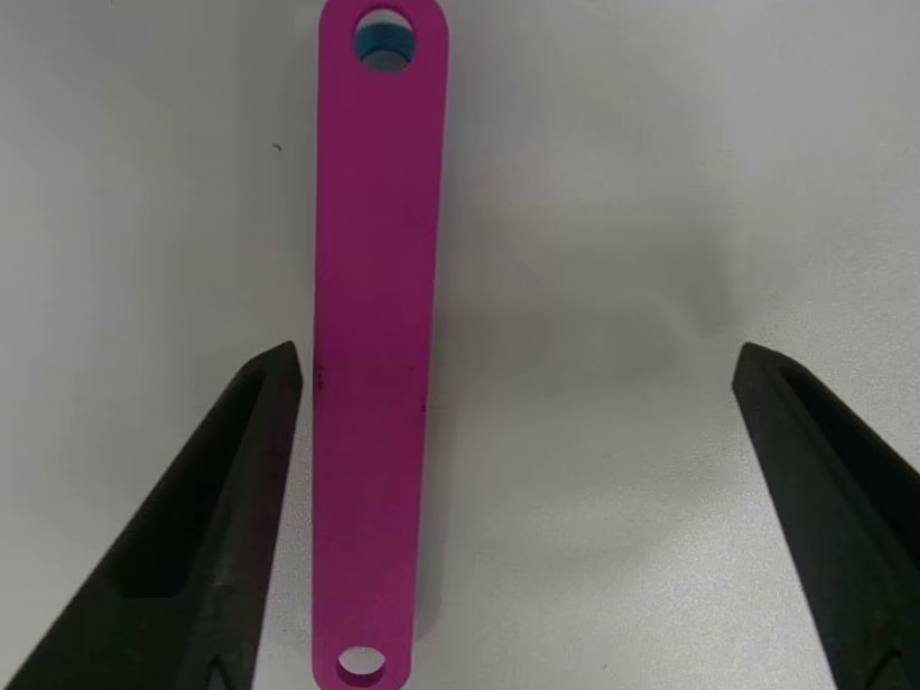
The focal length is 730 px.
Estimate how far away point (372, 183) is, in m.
0.11
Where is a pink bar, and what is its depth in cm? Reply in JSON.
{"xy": [381, 108], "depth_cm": 11.0}
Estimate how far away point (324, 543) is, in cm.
13.4
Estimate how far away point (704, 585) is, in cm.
14.9
